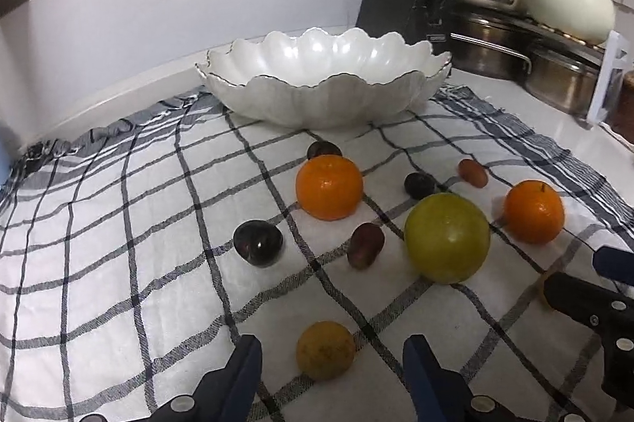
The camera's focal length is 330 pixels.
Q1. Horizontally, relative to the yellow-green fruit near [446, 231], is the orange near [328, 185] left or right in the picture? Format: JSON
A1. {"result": "left"}

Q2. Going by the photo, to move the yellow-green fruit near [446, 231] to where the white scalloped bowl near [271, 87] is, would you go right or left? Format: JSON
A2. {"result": "left"}

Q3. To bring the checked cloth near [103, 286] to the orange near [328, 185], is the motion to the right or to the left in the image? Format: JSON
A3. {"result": "right"}

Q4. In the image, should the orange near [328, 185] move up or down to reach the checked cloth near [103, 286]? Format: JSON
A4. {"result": "down"}

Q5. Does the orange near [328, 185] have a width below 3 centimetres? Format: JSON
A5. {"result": false}

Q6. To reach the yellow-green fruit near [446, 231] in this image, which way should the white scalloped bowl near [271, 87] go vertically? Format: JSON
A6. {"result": "down"}

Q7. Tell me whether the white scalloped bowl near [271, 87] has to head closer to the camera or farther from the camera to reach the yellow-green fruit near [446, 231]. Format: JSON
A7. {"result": "closer"}

